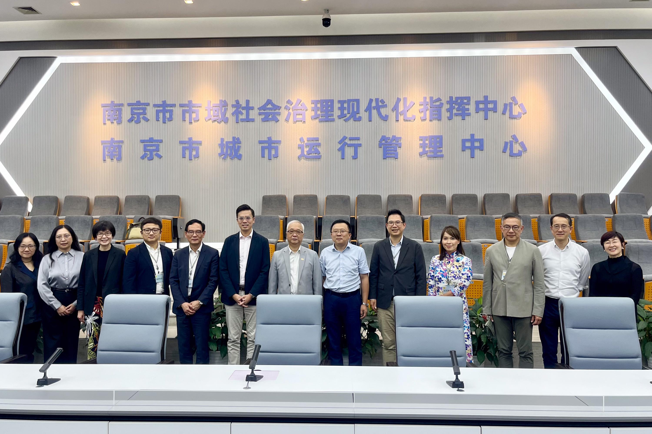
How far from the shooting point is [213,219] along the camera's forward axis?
7.71 meters

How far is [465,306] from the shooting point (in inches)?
120

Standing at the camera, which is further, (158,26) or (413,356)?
(158,26)

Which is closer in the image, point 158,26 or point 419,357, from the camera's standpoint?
point 419,357

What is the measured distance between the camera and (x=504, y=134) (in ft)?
24.6

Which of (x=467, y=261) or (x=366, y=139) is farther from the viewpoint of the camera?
(x=366, y=139)

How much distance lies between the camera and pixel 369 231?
6.39 metres

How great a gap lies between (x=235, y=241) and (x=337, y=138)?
4.67 metres

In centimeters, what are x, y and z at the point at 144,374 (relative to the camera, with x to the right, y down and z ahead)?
(-84, 73, 193)

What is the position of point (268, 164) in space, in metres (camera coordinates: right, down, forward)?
(-1.08, -0.97, 7.71)

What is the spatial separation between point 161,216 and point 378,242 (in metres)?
4.78

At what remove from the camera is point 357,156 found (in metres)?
7.64

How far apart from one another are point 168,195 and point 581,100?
25.1 feet

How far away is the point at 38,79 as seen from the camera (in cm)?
791

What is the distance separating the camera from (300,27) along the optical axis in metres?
7.77

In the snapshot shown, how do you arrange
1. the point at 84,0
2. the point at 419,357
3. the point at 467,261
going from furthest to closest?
1. the point at 84,0
2. the point at 467,261
3. the point at 419,357

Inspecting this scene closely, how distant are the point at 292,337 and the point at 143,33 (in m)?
7.55

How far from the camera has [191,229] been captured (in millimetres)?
3350

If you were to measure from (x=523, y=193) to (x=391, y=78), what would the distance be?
3150mm

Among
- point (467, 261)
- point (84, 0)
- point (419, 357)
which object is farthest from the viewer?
point (84, 0)

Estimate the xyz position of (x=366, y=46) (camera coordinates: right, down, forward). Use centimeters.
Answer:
(75, -313, 761)

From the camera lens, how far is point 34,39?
26.1 feet

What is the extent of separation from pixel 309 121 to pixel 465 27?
333 centimetres
